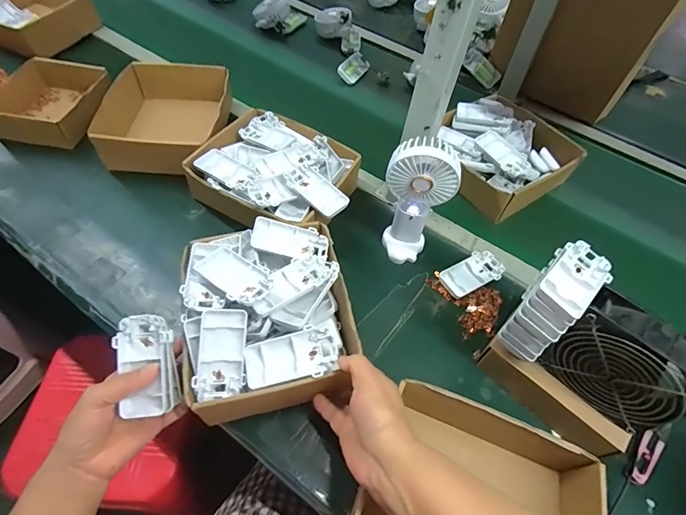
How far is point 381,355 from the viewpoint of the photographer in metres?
0.501

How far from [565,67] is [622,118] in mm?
346

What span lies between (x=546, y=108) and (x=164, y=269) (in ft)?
2.794

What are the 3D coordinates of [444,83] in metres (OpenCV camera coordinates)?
(0.120, -0.205, 0.464)

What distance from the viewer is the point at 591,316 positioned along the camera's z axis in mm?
372

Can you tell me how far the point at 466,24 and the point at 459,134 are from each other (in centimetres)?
29.5

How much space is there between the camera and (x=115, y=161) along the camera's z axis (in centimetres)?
62.1

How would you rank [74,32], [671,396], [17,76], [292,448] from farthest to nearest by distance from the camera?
[74,32] > [17,76] > [292,448] > [671,396]

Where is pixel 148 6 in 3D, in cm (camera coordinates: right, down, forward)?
(-54.5, -70.2, 110.1)

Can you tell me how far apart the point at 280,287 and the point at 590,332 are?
0.317m

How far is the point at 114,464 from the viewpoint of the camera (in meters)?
0.363

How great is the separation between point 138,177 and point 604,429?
2.374 feet

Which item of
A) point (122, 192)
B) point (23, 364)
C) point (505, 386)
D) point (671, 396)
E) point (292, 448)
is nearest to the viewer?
point (671, 396)

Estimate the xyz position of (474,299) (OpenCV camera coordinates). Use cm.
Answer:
(18.5, 6.0, 55.4)

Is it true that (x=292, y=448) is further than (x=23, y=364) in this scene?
No

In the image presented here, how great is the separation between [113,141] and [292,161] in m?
0.275

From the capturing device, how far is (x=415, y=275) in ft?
1.886

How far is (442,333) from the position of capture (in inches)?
20.72

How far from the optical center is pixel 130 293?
521mm

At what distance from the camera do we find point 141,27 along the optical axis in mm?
1124

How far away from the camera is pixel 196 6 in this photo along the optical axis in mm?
1112

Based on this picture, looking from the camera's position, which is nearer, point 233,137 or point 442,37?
point 442,37

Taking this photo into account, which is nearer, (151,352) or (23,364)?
(151,352)
